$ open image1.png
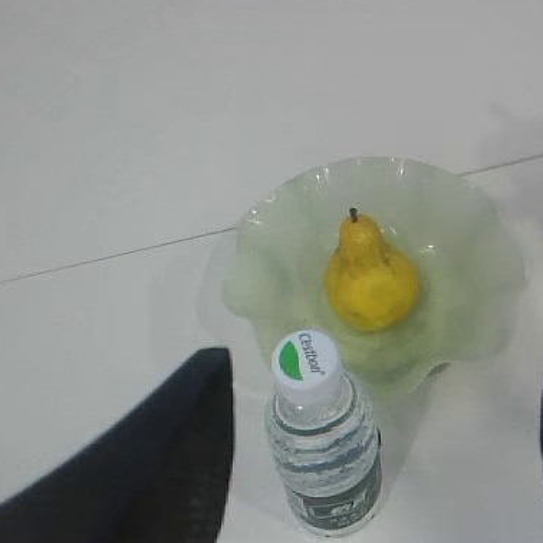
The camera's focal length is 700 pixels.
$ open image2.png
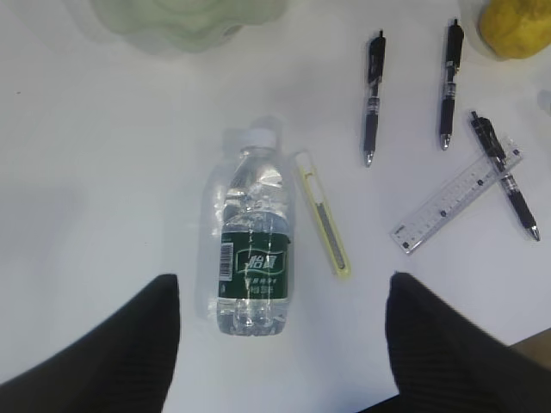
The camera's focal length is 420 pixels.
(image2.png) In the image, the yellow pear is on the right.
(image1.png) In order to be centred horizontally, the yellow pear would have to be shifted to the left.
